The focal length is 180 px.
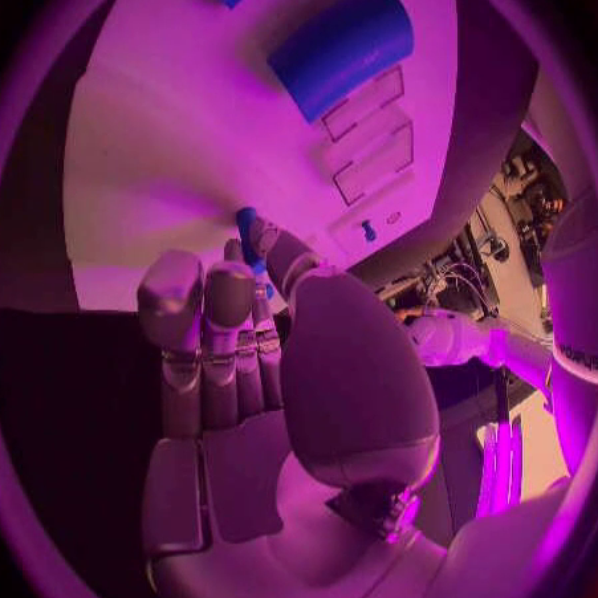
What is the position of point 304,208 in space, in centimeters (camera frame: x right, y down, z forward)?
(0.5, -6.7, 16.0)

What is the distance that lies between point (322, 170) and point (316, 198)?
0.03 m

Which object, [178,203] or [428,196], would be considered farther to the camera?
[428,196]

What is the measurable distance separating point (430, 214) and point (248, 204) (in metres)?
0.32

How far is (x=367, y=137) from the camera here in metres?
0.10

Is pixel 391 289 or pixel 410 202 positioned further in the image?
pixel 391 289

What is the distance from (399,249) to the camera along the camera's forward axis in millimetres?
381

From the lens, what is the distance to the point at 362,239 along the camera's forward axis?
0.25 meters

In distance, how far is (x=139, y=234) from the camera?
0.10 meters

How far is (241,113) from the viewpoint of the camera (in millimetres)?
75

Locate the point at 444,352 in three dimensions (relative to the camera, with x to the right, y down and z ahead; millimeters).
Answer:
(323, 92, 313)

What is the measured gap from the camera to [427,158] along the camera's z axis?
0.14 metres

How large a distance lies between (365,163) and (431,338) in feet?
1.09

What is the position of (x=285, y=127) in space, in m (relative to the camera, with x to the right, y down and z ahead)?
(-0.008, -0.084, 0.091)

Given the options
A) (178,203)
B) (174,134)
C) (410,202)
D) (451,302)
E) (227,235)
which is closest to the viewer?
(174,134)

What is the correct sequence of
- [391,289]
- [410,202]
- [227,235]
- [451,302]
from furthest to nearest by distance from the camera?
[391,289] > [451,302] > [410,202] > [227,235]

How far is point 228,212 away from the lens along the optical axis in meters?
0.13

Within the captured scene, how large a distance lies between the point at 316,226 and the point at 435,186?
0.614 ft

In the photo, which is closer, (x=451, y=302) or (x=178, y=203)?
(x=178, y=203)

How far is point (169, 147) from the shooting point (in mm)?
70

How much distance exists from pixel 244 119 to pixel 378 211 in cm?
17.4

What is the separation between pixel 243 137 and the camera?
3.38 inches

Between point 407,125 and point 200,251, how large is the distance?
185mm
